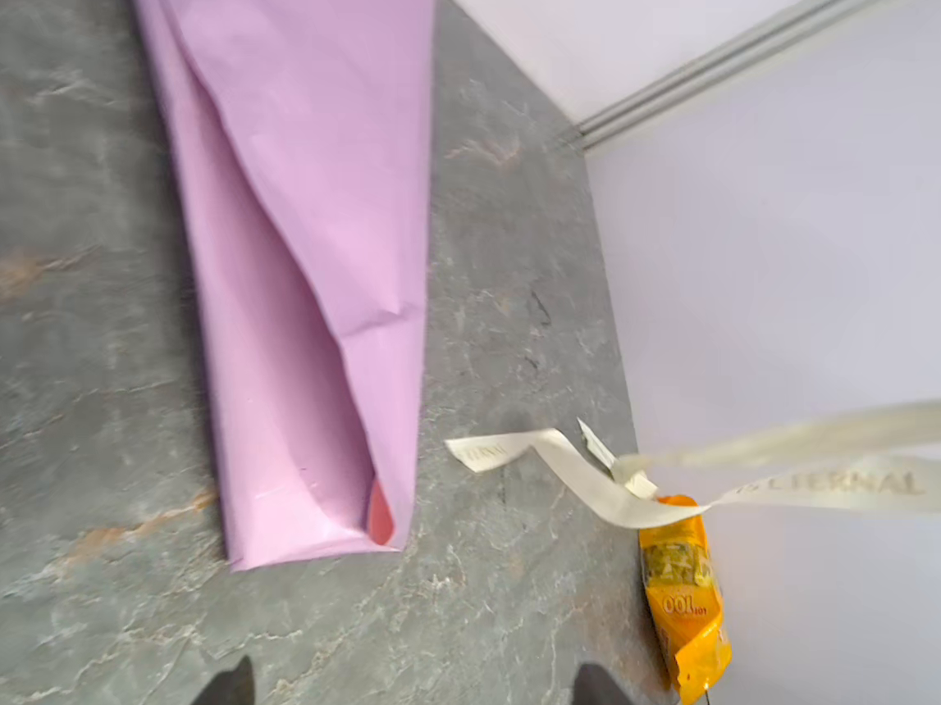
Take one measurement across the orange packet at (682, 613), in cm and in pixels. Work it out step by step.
True size ~ 6.8 cm
Opposite edges: (654, 621), (722, 604)
Size in the image = sqrt((722 - 654)**2 + (621 - 604)**2) = 70 px
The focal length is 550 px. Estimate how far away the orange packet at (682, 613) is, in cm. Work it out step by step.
Distance = focal length * true size / size in the image = 550 * 6.8 / 70 = 53.4 cm
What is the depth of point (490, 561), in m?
0.408
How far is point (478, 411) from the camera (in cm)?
43.7
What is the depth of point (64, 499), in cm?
20.6
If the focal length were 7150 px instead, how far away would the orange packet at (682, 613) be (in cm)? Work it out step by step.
Distance = focal length * true size / size in the image = 7150 * 6.8 / 70 = 694.6 cm
